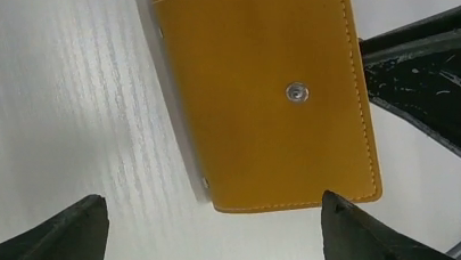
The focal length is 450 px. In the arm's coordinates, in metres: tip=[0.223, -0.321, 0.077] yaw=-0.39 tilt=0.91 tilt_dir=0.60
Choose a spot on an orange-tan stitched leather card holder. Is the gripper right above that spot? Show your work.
Orange-tan stitched leather card holder: pixel (261, 39)
Spot straight below the gripper: (133, 173)
Gap right in the picture ≈ 0.036 m
Gap up in the picture ≈ 0.058 m
Picture right, in the arm's axes = (cos(yaw), sin(yaw)) = (cos(-0.39), sin(-0.39)) = (0.925, -0.380)
Picture up, in the arm's axes = (-sin(yaw), cos(yaw)) = (0.380, 0.925)
Move = gap right × picture right + gap up × picture up = 0.036 × (0.925, -0.380) + 0.058 × (0.380, 0.925) = (0.055, 0.040) m
New position = tip + move = (0.223, -0.321) + (0.055, 0.040) = (0.278, -0.281) m
Distance to move = √(0.055² + 0.040²) = 0.068 m
Lined up (within 0.02 m)? 0.068 ≥ 0.02, so no
